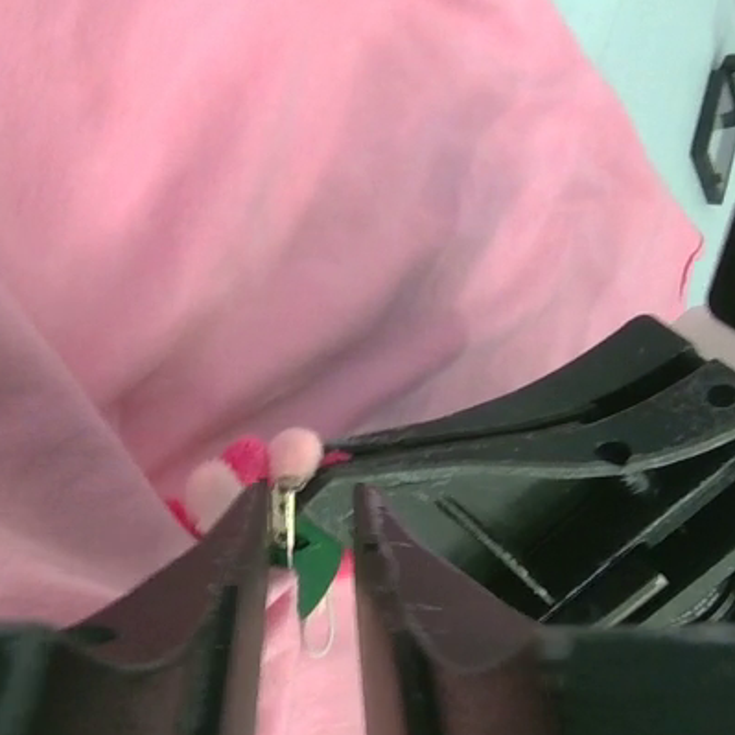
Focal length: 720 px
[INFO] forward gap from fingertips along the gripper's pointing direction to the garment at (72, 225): 5.1 cm
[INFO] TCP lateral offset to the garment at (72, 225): 5.2 cm left
